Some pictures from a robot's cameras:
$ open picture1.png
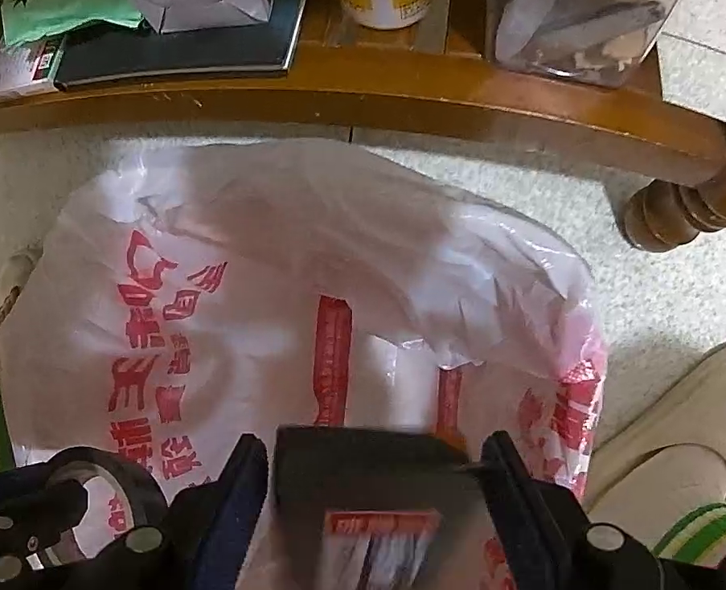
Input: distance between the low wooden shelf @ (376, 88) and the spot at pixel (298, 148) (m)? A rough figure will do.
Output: Roughly 0.08 m.
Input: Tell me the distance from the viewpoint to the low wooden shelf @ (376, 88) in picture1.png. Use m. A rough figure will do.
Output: Roughly 0.23 m.
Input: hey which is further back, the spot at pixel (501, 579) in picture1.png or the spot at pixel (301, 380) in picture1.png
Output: The spot at pixel (301, 380) in picture1.png.
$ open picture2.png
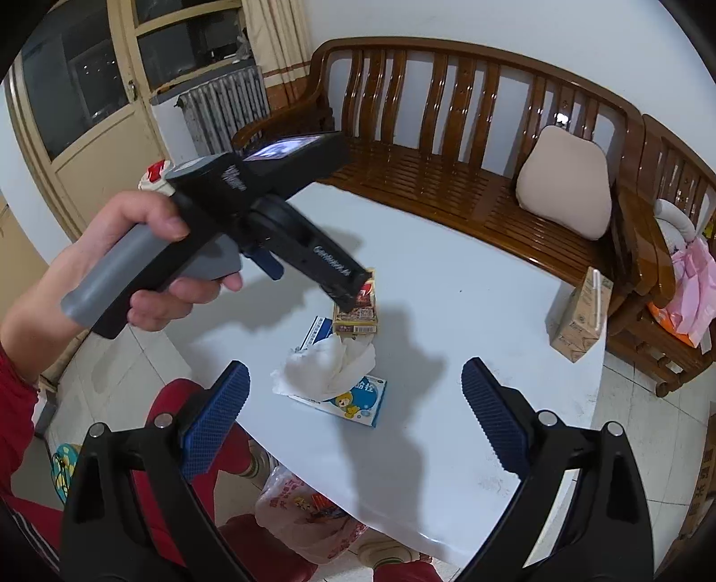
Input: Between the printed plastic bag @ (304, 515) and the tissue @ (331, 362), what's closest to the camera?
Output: The tissue.
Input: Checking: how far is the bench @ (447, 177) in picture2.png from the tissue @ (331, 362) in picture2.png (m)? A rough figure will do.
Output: Roughly 1.00 m.
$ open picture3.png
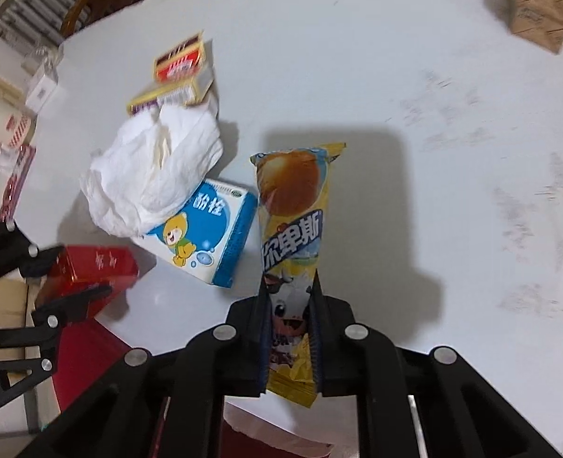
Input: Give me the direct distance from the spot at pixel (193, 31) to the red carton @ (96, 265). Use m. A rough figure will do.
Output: Roughly 0.28 m.
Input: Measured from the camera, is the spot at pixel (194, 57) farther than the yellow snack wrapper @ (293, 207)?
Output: Yes.
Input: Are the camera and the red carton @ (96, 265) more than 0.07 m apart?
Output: Yes.
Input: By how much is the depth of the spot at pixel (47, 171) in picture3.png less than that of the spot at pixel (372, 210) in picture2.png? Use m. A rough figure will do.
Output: 0.24 m.
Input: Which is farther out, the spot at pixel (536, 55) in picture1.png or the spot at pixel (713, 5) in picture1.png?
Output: The spot at pixel (713, 5) in picture1.png.
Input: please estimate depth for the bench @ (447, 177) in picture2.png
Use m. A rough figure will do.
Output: Roughly 1.04 m.
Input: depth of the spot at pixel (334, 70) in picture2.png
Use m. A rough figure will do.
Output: Roughly 1.21 m.
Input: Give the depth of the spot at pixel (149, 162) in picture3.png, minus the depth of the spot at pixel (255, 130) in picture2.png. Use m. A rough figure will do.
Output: -0.89 m.
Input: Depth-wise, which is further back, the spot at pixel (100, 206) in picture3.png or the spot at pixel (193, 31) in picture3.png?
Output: The spot at pixel (193, 31) in picture3.png.
